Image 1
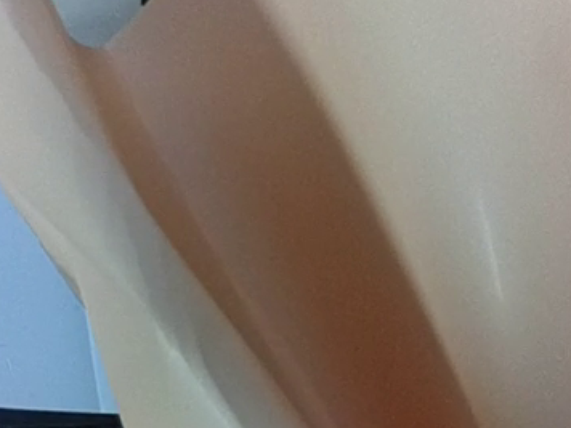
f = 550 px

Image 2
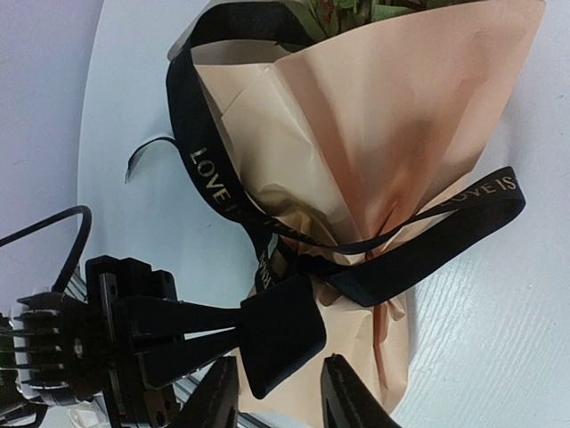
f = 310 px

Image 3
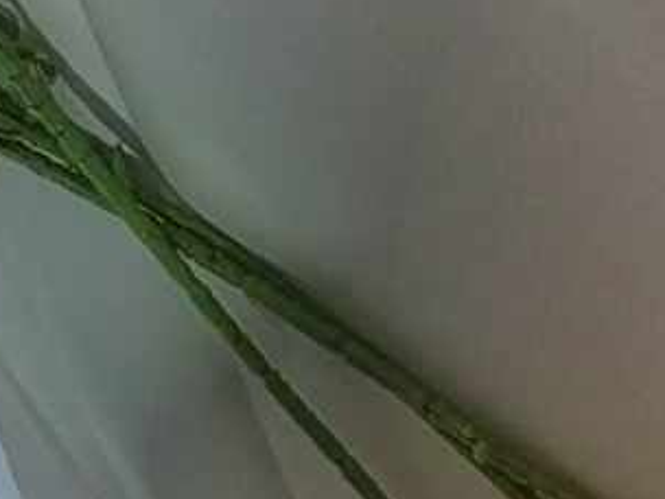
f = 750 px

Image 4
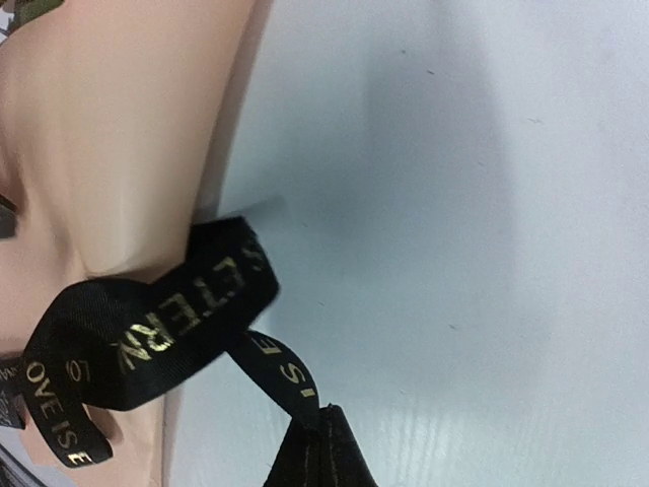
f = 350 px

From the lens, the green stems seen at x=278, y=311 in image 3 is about 16.7 centimetres away.
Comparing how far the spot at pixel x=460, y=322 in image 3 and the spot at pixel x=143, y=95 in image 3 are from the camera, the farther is the spot at pixel x=143, y=95 in image 3.
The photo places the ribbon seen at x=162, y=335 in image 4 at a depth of 9.8 centimetres.
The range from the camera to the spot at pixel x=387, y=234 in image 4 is 11.9 centimetres.
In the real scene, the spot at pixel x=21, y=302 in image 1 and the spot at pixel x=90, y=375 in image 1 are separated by 10.2 centimetres, point to point.
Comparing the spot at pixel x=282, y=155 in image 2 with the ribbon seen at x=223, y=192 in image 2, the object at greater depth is the ribbon seen at x=223, y=192 in image 2.
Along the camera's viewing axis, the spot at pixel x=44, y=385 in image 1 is 49.3 centimetres out.
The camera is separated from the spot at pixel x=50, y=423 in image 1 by 10.5 centimetres.
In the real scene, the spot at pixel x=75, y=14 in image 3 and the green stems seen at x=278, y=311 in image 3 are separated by 8.9 centimetres, point to point.
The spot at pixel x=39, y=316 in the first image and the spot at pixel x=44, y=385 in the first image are 6.9 centimetres apart.
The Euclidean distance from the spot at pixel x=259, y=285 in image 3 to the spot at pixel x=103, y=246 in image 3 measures 7.2 centimetres.
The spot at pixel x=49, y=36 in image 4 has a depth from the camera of 10.2 centimetres.
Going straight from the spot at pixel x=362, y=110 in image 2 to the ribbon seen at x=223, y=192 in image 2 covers 9.0 centimetres.
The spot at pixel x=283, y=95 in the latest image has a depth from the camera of 12.8 centimetres.
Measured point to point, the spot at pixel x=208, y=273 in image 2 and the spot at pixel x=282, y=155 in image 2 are 19.8 centimetres apart.
